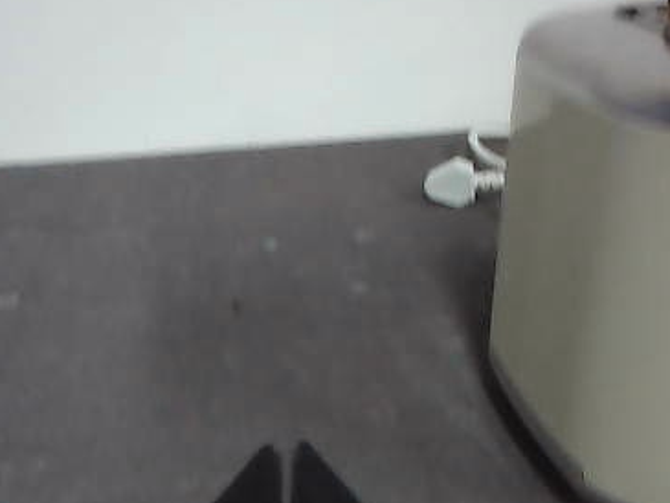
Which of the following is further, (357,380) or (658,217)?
(357,380)

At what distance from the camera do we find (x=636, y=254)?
11.21 inches

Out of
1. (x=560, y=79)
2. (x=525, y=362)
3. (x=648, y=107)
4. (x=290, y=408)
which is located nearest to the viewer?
(x=648, y=107)

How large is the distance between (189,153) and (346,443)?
42.1 centimetres

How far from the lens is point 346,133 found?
0.78 meters

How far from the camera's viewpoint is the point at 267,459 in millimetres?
122

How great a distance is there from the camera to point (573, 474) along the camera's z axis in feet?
1.11

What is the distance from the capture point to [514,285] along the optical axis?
0.38m

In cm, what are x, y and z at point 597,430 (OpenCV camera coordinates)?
(9.9, 6.8, 32.2)

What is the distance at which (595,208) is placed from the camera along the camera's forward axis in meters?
0.30

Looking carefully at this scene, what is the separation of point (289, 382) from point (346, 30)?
15.76 inches

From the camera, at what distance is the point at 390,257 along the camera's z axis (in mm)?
564

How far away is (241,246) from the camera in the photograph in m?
0.58

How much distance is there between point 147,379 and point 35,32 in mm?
384

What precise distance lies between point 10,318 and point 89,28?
11.88 inches

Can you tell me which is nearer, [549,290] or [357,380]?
[549,290]

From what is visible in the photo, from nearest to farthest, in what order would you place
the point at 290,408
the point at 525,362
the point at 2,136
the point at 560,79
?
the point at 560,79, the point at 525,362, the point at 290,408, the point at 2,136

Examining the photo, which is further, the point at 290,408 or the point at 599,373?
the point at 290,408

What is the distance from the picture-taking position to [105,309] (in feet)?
1.66

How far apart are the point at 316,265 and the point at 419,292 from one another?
0.07 m

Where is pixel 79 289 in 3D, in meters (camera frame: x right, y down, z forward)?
(-0.164, 0.024, 0.528)

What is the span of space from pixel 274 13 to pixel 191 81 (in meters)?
0.09

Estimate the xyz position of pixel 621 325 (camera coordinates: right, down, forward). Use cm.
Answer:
(10.0, 2.6, 29.9)
